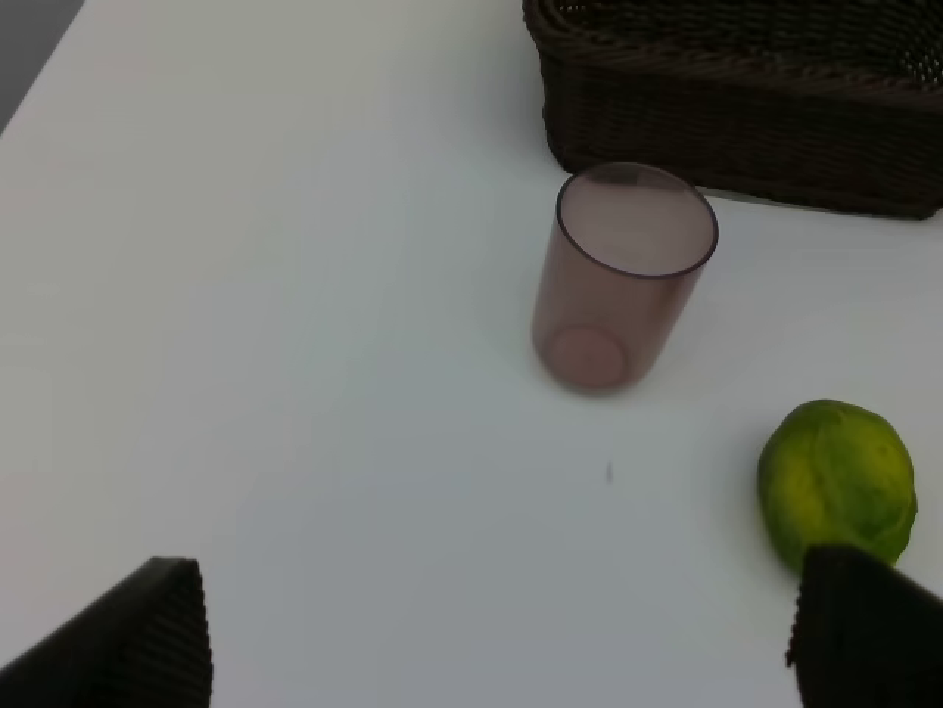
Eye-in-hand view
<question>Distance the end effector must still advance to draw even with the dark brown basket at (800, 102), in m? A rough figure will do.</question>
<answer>0.37 m or so.</answer>
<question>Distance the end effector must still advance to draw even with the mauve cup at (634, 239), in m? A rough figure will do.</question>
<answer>0.29 m or so.</answer>
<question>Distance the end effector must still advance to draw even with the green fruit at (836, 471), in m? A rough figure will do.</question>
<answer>0.21 m or so.</answer>
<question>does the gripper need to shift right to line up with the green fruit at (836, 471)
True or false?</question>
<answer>true</answer>
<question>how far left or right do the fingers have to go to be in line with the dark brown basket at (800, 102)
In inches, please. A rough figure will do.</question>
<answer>That's 6 in to the right.</answer>
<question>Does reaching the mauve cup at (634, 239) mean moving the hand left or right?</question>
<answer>Right, I think.</answer>
